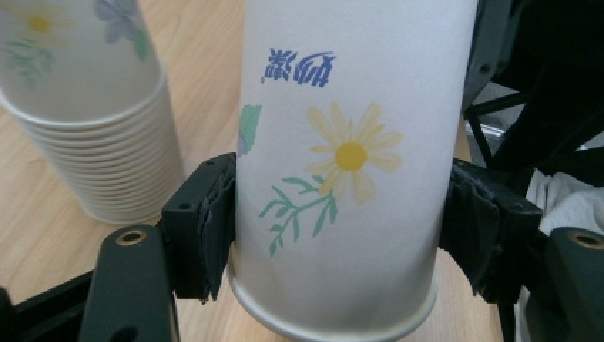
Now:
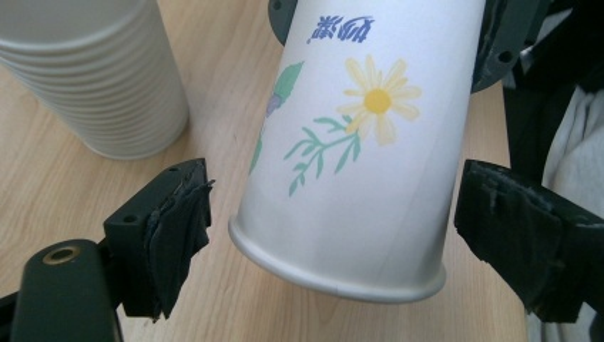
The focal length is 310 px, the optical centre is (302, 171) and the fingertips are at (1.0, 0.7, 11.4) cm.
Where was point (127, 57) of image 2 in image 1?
[137, 134]
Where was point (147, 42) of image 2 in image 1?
[156, 122]
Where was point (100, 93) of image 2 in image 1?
[108, 163]
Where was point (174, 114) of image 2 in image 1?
[172, 183]
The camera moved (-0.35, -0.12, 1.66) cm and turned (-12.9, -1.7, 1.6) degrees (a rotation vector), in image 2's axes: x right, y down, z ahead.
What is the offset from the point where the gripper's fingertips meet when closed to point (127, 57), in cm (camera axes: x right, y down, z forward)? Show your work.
Same point in image 1: (137, 134)
Lens distortion: small, but the point shifts too little to triangulate reliably
Estimated depth ≈ 13.7 cm
Right of the camera = (x − centre x) × depth ÷ focal length = (127 − 302) × 13.7 ÷ 310 = -7.7 cm
Down from the camera = (y − centre y) × depth ÷ focal length = (57 − 171) × 13.7 ÷ 310 = -5.0 cm
From the fingertips = (right, down, depth) − fingertips = (-7.7, -5.0, 13.7) − (1.0, 0.7, 11.4) = (-8.7, -5.7, 2.3) cm
Would closing now pinch that exact spot? no
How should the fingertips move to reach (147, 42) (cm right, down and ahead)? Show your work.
Same point in image 1: (156, 122)
Lens distortion: small, but the point shifts too little to triangulate reliably
Estimated depth ≈ 14.3 cm
Right of the camera = (x − centre x) × depth ÷ focal length = (147 − 302) × 14.3 ÷ 310 = -7.2 cm
Down from the camera = (y − centre y) × depth ÷ focal length = (42 − 171) × 14.3 ÷ 310 = -6.0 cm
From the fingertips = (right, down, depth) − fingertips = (-7.2, -6.0, 14.3) − (1.0, 0.7, 11.4) = (-8.2, -6.7, 2.9) cm
Would closing now pinch that exact spot? no
